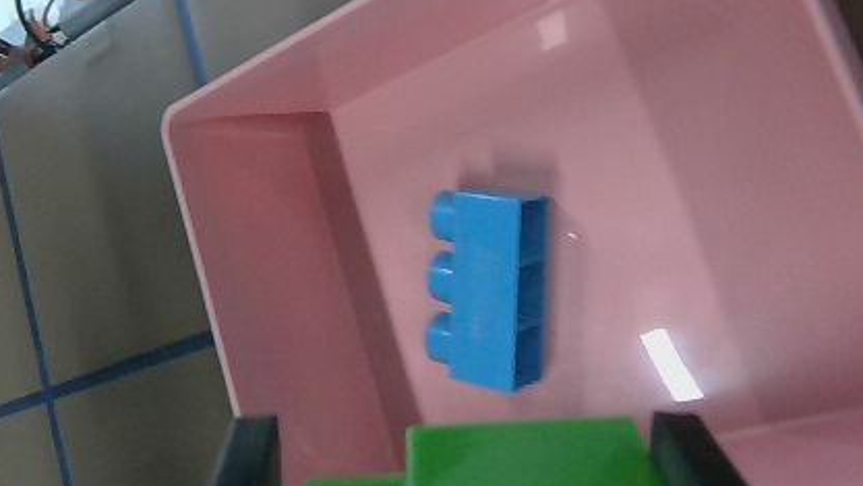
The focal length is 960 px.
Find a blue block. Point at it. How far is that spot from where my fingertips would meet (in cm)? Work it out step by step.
Where the fingertips would meet: pixel (465, 464), depth ≈ 16.0 cm
Blue block: pixel (487, 338), depth ≈ 46.7 cm
Forward = object depth - fingertip depth = 46.7 - 16.0 = 30.7 cm
Right of the fingertips ≈ 3.4 cm
Down from the fingertips ≈ 4.9 cm
Straight-line distance = √(forward² + right² + down²) = √(30.7² + 3.4² + 4.9²) = 31.3 cm
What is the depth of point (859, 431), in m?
0.382
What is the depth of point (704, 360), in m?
0.442
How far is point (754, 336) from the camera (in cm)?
42.8
